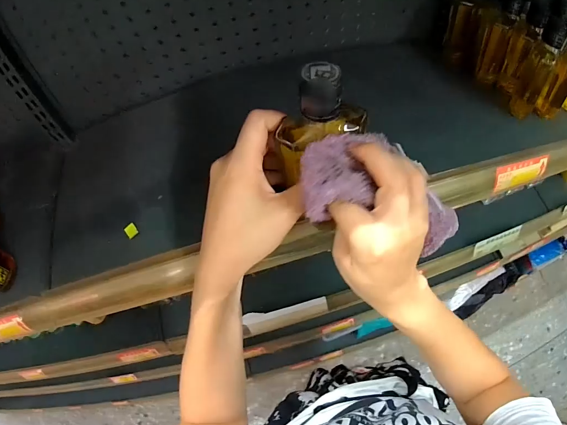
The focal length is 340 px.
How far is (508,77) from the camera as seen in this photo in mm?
363

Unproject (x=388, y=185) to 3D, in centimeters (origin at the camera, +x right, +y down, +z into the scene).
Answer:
(6.8, -1.8, 21.2)

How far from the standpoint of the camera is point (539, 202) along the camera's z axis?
657 mm

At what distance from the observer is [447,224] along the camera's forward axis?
276 mm

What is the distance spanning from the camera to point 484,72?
1.270ft

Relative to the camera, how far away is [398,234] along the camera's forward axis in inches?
8.72

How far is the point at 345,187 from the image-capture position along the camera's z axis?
0.215 meters

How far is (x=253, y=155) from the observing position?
0.795 feet

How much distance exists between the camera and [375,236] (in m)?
0.223

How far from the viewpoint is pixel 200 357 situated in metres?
0.283
